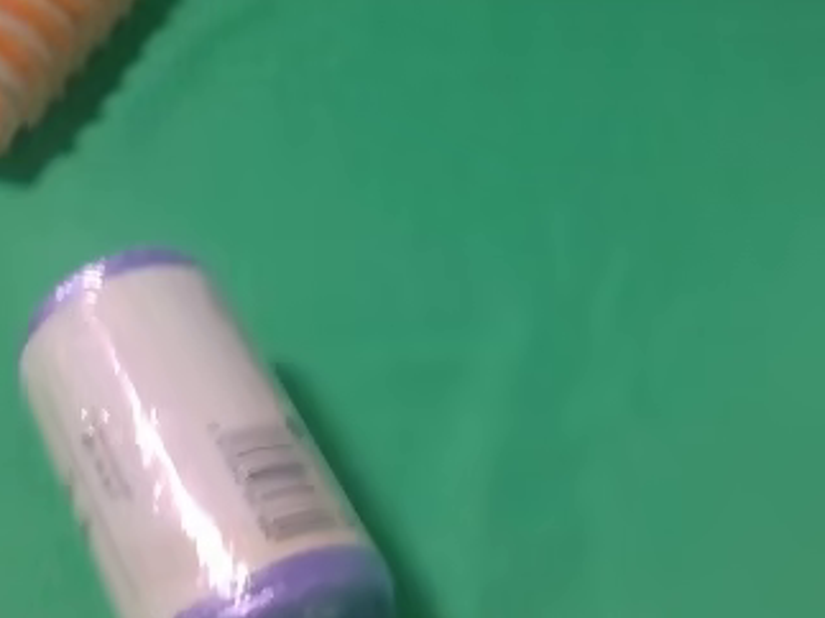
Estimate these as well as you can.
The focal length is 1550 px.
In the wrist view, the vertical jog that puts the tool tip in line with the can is 16.8 centimetres down.
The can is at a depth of 35.8 centimetres.
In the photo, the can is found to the left of the gripper.
